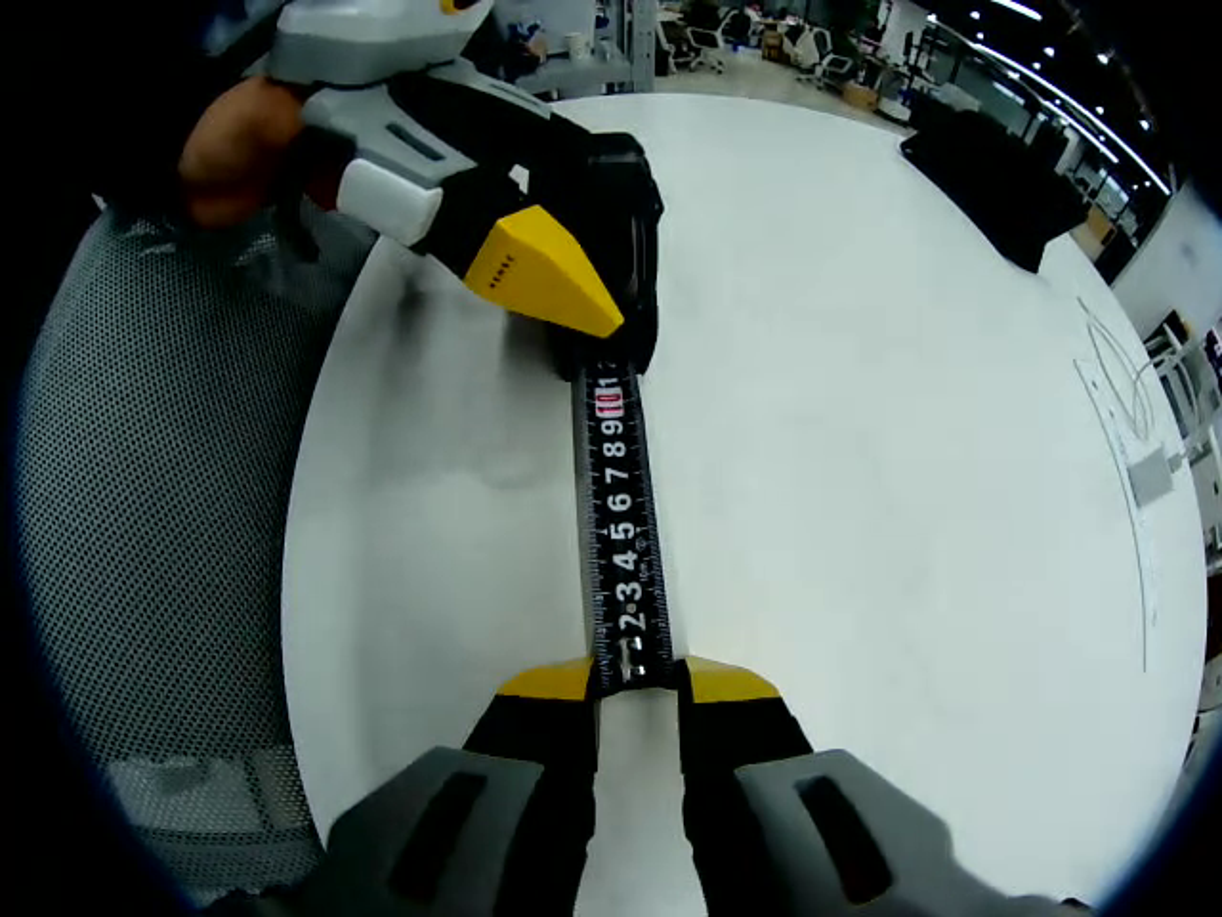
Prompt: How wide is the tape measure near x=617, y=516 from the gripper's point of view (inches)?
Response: 1.0 in

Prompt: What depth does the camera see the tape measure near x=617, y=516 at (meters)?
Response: 0.132 m

